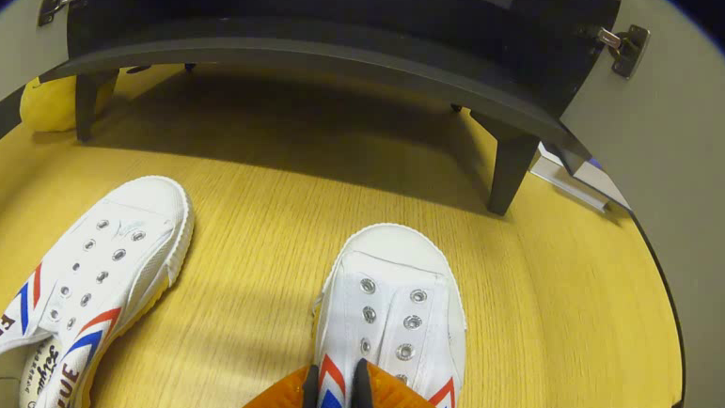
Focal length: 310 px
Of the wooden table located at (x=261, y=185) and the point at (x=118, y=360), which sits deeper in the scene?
The wooden table located at (x=261, y=185)
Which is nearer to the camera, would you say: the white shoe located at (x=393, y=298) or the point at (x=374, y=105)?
The white shoe located at (x=393, y=298)
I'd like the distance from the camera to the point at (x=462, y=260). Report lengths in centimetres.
22.2cm
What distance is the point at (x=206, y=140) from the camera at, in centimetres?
24.9cm
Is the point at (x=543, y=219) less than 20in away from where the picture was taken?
Yep
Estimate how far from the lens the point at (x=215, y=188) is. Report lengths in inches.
8.4in
